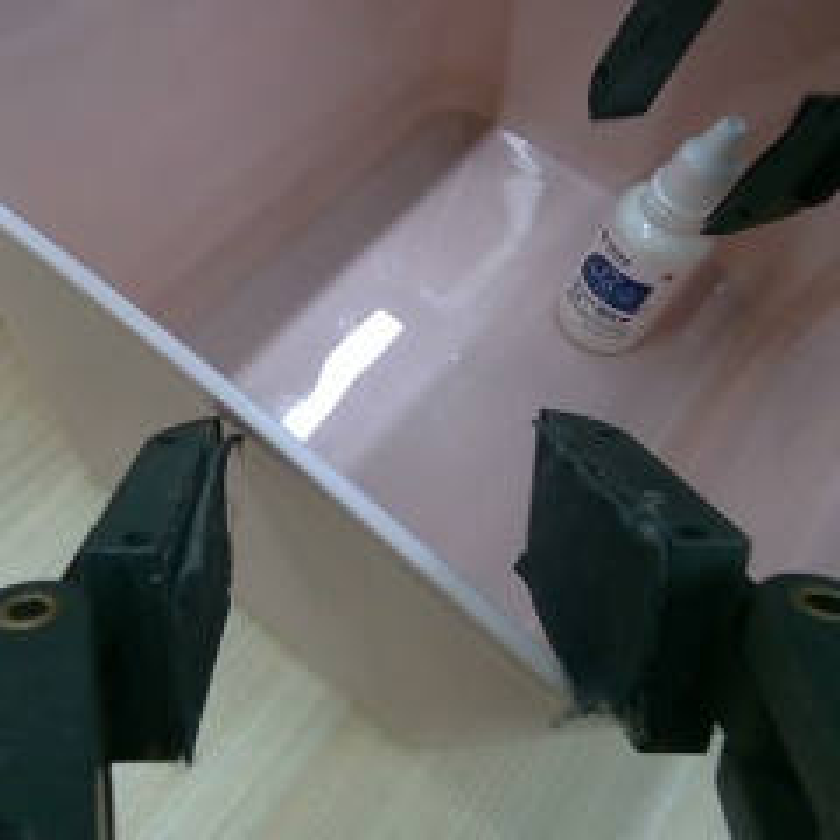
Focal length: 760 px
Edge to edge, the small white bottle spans 2.8 centimeters.
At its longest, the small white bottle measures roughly 8.3 centimeters.
